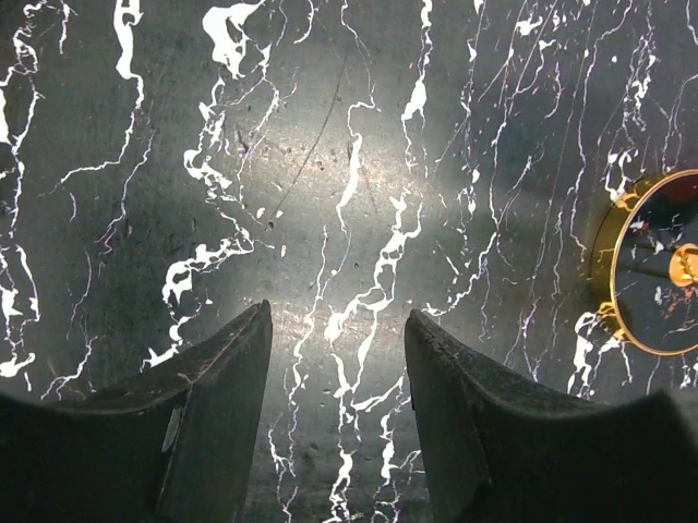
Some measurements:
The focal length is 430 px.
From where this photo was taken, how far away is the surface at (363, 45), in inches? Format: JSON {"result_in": 10.6}
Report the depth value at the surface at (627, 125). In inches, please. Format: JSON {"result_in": 13.2}
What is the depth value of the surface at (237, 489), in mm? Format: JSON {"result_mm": 104}
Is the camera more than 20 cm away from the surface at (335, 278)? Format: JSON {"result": true}
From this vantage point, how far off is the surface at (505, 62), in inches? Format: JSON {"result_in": 11.7}
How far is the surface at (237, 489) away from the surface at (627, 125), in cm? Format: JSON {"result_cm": 37.9}
